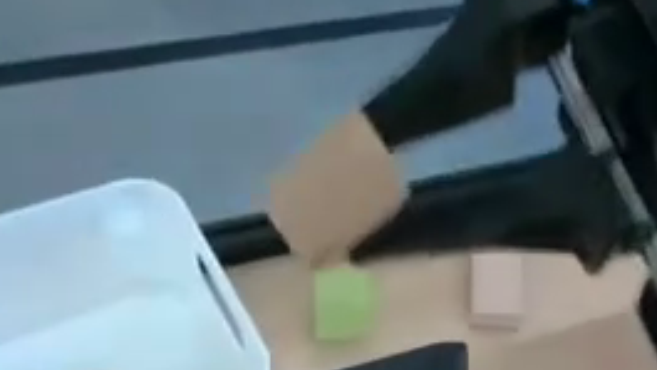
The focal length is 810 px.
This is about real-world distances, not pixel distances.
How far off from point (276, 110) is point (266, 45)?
209mm

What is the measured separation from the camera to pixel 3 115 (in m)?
1.71

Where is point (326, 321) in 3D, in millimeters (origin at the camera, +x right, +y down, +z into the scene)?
(0, 74, 444)

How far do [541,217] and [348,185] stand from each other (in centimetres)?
5.5

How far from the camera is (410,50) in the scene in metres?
1.91

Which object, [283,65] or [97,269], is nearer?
[97,269]

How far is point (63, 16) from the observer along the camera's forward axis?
6.324 feet

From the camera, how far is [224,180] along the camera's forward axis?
1608mm

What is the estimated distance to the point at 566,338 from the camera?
1.448 feet

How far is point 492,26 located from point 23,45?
5.768ft

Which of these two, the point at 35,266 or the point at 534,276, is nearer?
the point at 35,266

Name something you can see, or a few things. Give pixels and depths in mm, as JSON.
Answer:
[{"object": "tan block", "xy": [497, 289], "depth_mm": 457}, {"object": "green block", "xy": [345, 304], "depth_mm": 444}]

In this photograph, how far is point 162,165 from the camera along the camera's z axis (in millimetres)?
1630

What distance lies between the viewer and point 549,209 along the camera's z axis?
22.2cm

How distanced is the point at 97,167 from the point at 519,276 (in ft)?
4.17

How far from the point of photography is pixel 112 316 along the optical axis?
44.8 centimetres

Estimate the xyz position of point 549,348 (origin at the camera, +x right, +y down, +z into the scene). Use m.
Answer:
(0.124, 0.092, 0.436)
